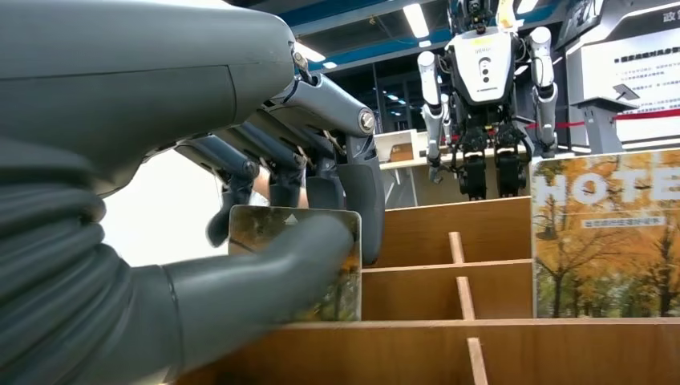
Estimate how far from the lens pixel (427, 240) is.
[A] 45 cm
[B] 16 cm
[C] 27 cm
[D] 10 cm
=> B
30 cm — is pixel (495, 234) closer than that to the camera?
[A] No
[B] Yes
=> B
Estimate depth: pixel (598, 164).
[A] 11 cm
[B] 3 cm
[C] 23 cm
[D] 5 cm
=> A
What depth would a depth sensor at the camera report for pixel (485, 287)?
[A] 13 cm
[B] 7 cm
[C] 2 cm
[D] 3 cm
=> A
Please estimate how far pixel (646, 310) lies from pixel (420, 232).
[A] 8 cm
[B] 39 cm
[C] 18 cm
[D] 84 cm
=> A
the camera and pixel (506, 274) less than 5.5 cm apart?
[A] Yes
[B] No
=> B
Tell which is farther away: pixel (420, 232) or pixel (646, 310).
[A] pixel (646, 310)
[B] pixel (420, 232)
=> B
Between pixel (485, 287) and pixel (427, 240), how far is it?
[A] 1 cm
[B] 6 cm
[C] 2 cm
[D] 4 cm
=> D
